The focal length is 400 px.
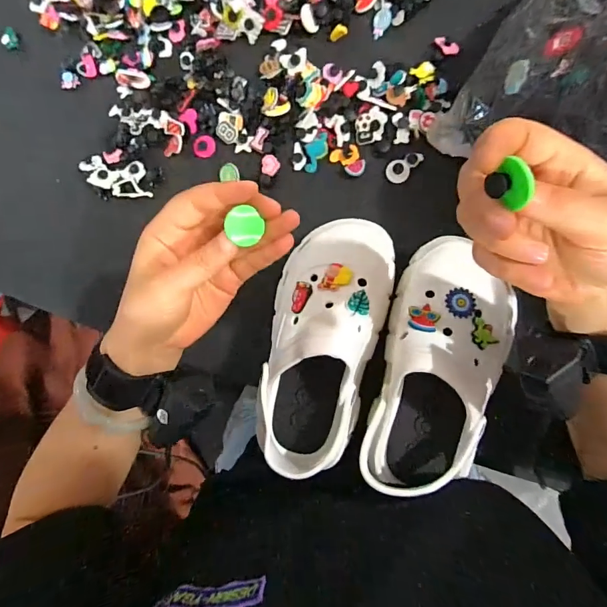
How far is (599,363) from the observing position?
0.249m

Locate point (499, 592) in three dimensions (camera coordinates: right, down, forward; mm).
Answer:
(178, 263, 362)

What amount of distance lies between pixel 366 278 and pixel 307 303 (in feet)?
0.189

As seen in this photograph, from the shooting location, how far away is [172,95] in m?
0.475

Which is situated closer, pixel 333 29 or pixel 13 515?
pixel 13 515

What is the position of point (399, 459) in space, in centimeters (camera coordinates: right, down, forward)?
(8.7, 14.2, 36.3)

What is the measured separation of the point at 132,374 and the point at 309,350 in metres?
0.136

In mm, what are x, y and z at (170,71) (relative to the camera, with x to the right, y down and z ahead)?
(-160, -280, 481)

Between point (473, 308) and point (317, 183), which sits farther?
point (317, 183)

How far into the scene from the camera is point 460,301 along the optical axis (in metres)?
0.338

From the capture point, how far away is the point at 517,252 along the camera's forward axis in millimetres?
190

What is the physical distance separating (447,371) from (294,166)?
11.02 inches

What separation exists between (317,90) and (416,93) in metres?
0.108

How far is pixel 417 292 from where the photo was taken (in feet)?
1.151

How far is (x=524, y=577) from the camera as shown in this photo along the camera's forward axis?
1.159ft

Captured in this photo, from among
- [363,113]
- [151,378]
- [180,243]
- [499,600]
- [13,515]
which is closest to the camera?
[180,243]

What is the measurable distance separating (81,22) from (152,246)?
0.433 metres

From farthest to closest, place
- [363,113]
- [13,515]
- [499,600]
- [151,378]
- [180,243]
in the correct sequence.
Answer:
[363,113] > [499,600] > [13,515] > [151,378] > [180,243]

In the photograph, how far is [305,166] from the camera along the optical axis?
0.451 meters

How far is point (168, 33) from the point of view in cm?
48.4

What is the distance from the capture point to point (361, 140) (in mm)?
440

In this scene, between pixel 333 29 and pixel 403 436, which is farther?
pixel 333 29

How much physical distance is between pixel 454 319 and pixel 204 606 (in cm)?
27.0
